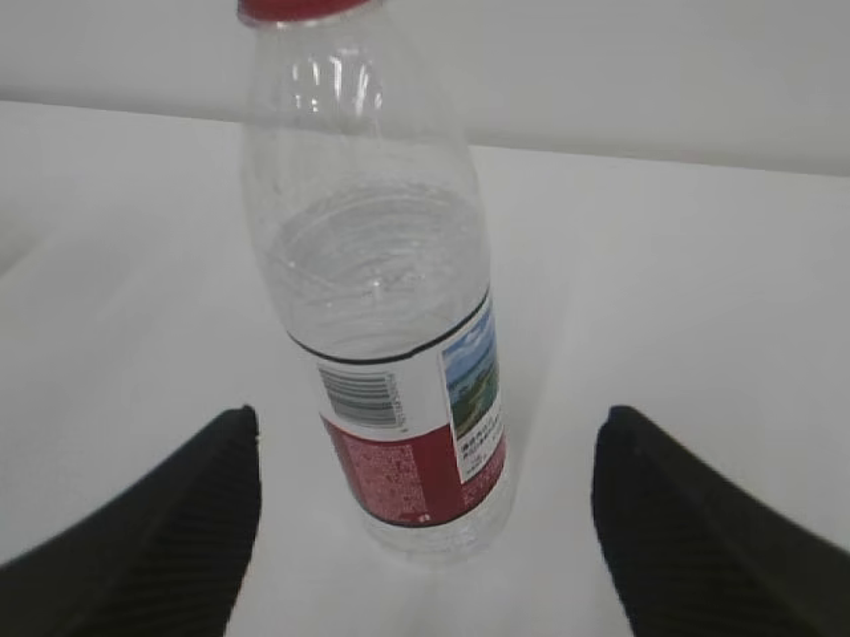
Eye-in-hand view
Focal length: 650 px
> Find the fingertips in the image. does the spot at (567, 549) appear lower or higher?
lower
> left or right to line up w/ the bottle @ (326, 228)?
left
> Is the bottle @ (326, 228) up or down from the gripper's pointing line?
up
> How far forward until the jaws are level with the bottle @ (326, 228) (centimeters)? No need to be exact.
about 5 centimeters
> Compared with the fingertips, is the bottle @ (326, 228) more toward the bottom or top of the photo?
top
